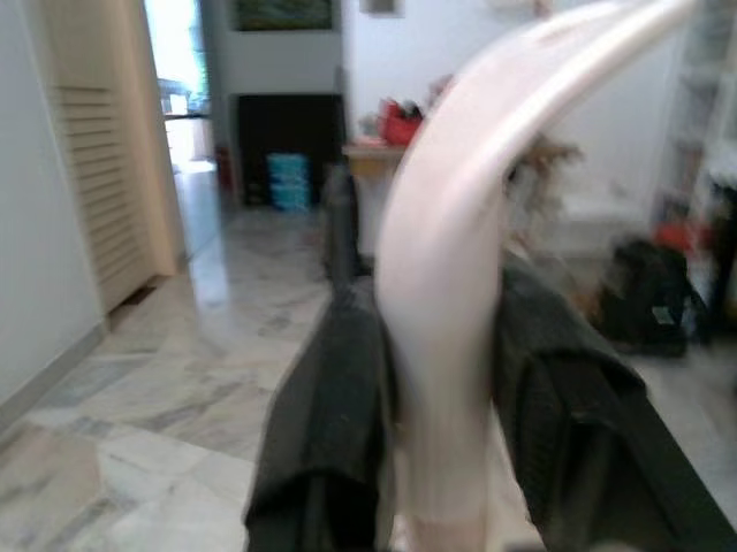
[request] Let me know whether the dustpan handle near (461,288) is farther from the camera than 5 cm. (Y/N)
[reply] Y
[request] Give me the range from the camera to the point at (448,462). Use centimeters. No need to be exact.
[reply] It's about 9 cm away.
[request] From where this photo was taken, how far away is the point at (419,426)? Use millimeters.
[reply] I'd say 83 mm.
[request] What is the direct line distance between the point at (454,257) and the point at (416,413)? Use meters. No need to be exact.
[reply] Straight line: 0.03 m.
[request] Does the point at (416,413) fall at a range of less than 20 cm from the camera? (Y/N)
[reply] Y
